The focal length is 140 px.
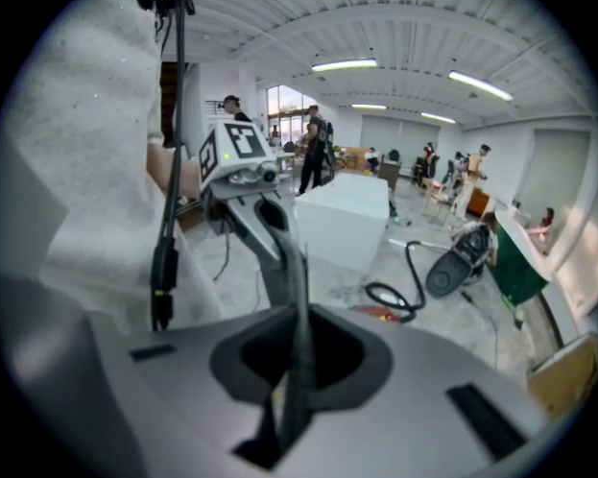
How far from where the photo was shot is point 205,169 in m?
0.158

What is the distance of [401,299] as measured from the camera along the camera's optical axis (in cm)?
93.8

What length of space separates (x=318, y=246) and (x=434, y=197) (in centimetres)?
233.0

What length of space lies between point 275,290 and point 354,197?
128.1cm

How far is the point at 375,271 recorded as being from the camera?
4.106ft

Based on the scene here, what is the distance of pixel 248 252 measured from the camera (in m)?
1.496

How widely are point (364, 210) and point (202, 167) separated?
1.054 meters

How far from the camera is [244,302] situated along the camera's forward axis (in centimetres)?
103.5

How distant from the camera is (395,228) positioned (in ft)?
6.061

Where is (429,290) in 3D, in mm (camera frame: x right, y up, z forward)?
(1166, -473, 981)

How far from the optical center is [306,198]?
1.217 m

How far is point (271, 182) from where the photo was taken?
0.203 meters

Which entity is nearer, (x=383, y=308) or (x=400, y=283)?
(x=383, y=308)

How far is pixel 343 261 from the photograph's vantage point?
4.277 ft

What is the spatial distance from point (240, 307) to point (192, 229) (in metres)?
1.630

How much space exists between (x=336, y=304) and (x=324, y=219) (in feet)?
2.216

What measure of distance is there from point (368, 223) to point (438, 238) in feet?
5.412

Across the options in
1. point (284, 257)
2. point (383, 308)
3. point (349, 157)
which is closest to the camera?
point (284, 257)

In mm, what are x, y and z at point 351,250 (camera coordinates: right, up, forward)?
(456, -105, 1196)

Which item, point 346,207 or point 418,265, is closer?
point 346,207

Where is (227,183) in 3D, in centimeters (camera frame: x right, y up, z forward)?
(-9.2, 7.0, 16.6)

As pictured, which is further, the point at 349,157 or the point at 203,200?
the point at 349,157

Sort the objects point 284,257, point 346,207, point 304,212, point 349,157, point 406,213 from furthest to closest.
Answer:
1. point 349,157
2. point 406,213
3. point 304,212
4. point 346,207
5. point 284,257
